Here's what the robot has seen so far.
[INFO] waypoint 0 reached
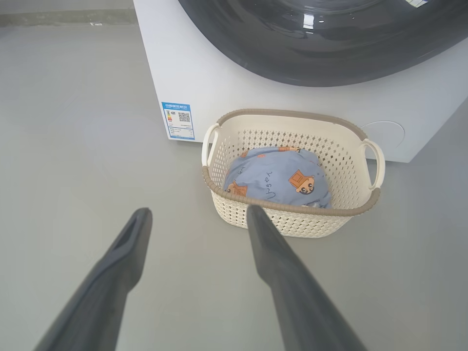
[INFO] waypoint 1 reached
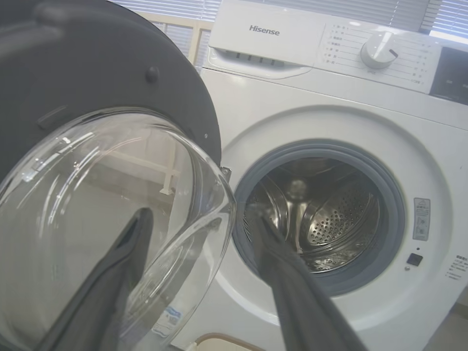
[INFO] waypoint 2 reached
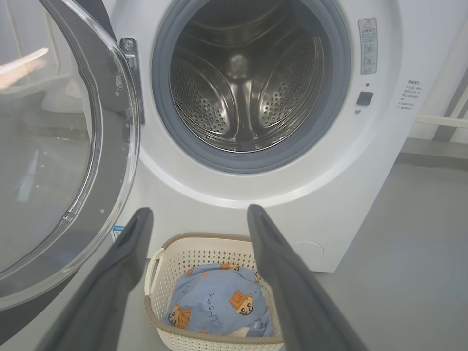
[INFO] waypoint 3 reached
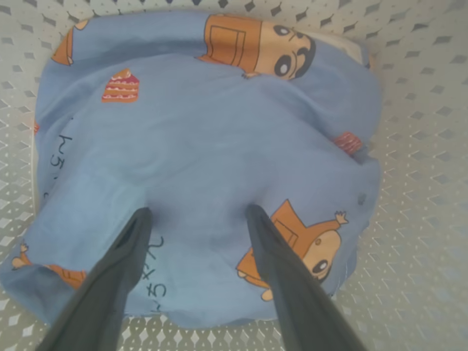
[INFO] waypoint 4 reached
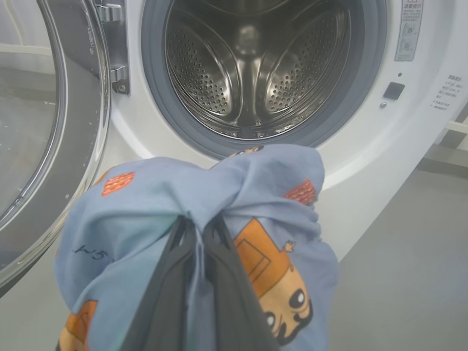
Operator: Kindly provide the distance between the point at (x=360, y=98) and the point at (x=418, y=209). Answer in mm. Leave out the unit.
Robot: 839
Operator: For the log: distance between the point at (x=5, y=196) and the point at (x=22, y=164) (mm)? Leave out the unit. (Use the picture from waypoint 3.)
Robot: 22
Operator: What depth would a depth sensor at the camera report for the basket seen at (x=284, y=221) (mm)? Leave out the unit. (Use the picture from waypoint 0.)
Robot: 402
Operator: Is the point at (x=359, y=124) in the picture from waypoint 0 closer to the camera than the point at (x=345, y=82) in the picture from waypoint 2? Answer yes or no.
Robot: no
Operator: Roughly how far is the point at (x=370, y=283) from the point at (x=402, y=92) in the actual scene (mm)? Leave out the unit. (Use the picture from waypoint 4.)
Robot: 493
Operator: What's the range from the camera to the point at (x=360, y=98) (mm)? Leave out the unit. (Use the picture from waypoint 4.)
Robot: 356
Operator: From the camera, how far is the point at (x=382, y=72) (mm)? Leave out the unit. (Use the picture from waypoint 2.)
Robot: 394
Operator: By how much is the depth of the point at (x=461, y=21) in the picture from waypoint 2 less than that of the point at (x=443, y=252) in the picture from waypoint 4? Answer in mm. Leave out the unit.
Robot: 461
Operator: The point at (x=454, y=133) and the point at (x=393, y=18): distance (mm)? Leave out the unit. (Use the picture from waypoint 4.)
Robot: 1496
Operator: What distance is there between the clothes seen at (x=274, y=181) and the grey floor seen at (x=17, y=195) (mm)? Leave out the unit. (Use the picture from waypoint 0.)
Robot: 582
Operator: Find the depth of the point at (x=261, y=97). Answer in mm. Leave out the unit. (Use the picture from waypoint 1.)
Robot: 406
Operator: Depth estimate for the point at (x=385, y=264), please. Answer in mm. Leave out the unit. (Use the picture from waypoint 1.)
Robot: 479
